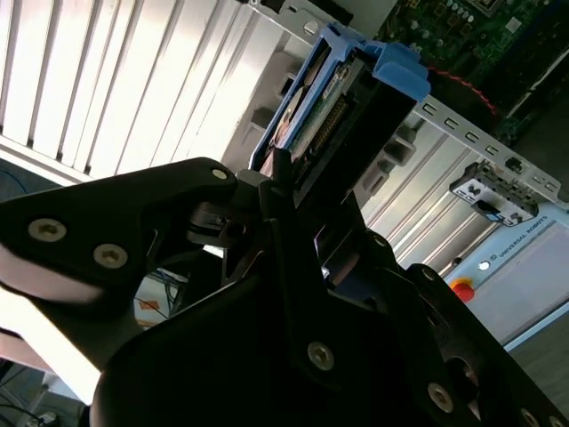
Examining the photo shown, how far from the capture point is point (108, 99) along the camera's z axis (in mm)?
444

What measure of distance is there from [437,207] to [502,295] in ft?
0.64

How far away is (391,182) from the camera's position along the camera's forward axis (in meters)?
0.49

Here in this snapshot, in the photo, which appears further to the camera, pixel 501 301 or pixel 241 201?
pixel 501 301

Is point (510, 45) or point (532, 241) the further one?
point (532, 241)

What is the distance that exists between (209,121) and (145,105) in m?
0.08

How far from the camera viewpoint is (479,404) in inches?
3.54

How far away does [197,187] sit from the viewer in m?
0.10

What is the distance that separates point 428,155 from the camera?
0.47 m

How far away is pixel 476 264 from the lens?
513 mm

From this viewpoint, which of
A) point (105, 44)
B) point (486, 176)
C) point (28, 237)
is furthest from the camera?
point (105, 44)

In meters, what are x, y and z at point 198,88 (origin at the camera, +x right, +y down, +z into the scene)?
(-0.105, -0.152, 0.434)

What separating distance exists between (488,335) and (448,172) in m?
0.42

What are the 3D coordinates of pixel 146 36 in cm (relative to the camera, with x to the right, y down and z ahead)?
(-15.9, -20.3, 40.4)

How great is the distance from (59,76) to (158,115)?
0.13m

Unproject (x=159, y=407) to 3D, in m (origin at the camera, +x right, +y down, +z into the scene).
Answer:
(-0.019, 0.030, 0.053)

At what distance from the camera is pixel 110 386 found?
54 mm

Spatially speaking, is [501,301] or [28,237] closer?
[28,237]

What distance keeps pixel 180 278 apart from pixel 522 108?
1326mm

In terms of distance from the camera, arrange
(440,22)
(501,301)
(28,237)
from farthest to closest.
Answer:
(501,301), (440,22), (28,237)

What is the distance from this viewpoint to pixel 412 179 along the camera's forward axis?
489 millimetres

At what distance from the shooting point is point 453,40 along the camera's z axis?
1.248ft
